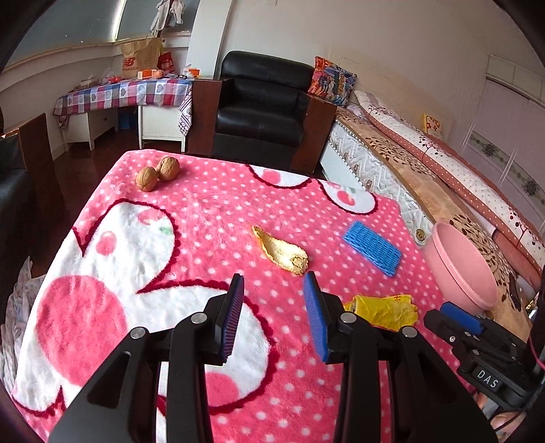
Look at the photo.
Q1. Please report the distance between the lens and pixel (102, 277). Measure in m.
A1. 0.147

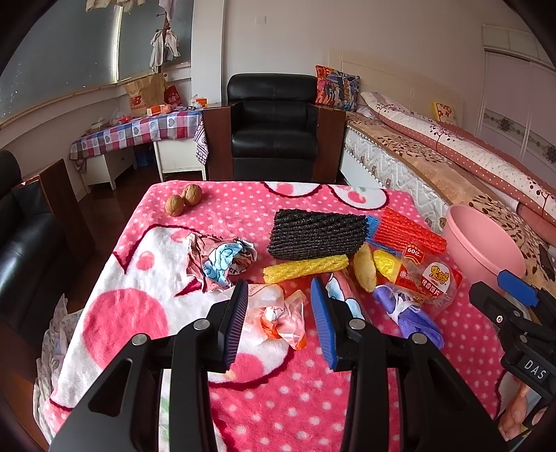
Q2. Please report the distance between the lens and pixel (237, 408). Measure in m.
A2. 0.121

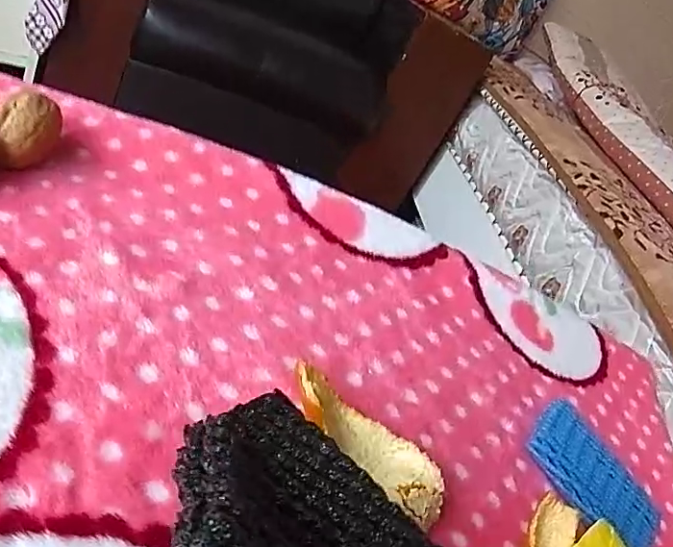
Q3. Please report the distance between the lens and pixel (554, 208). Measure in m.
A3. 0.973

